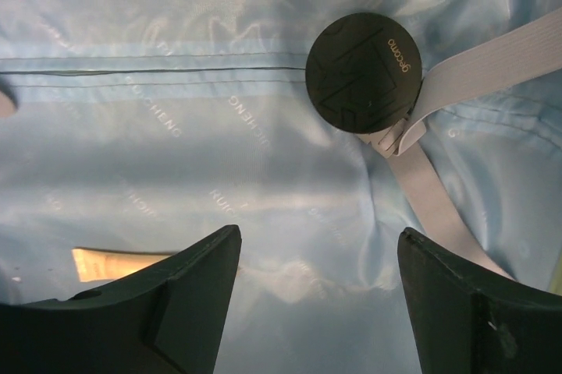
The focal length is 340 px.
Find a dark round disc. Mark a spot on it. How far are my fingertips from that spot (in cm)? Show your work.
Where the fingertips would meet: pixel (316, 232), depth ≈ 14.9 cm
Dark round disc: pixel (364, 58), depth ≈ 17.5 cm
Ahead = object depth - fingertip depth = 17.5 - 14.9 = 2.6 cm
Right of the fingertips ≈ 2.5 cm
Down from the fingertips ≈ -8.7 cm
Total distance = √(ahead² + right² + down²) = √(2.6² + 2.5² + (-8.7)²) = 9.4 cm
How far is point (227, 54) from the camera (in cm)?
19.9
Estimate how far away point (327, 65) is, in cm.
17.9
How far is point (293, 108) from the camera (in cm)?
21.3
